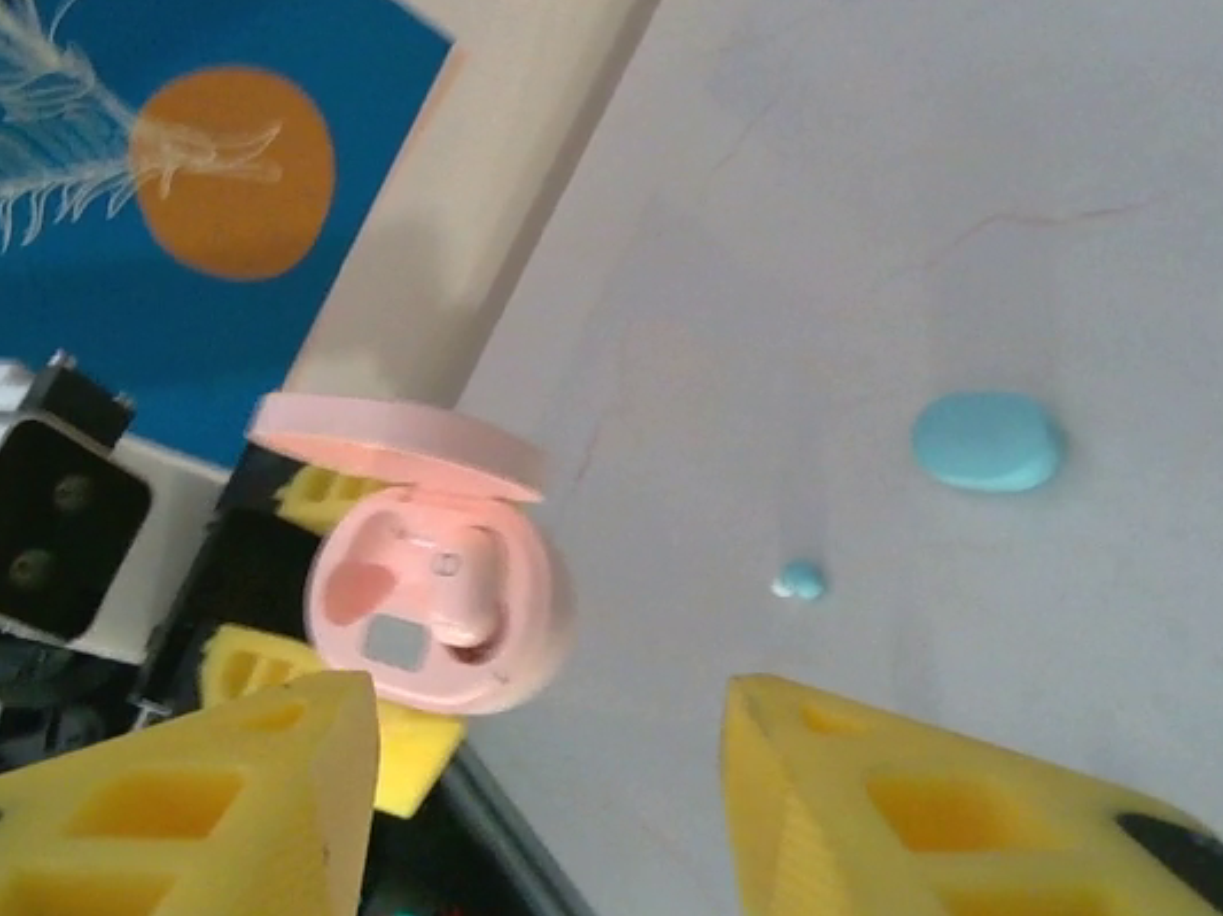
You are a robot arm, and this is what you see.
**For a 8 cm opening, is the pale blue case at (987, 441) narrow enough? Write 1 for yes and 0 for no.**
1

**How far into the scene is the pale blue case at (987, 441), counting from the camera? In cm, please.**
37.5

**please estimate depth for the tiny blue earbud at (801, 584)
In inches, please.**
17.2

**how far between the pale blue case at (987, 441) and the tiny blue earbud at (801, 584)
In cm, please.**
11.2

